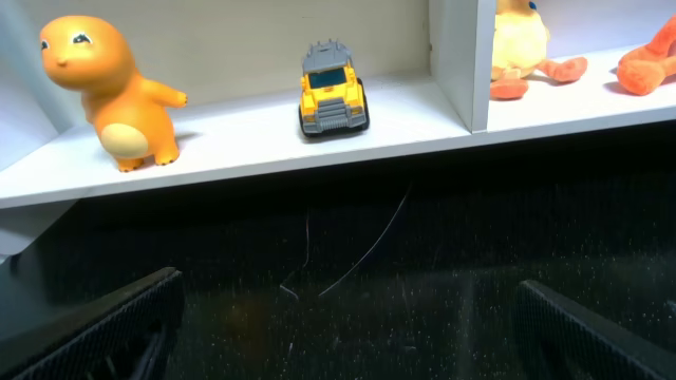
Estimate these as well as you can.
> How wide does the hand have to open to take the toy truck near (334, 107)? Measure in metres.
0.055 metres.
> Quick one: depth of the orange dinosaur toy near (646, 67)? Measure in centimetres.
27.8 centimetres.
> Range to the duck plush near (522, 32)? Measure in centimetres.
32.2 centimetres.
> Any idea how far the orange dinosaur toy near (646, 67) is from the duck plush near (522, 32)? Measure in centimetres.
10.1 centimetres.
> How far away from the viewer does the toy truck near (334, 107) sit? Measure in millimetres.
292 millimetres.
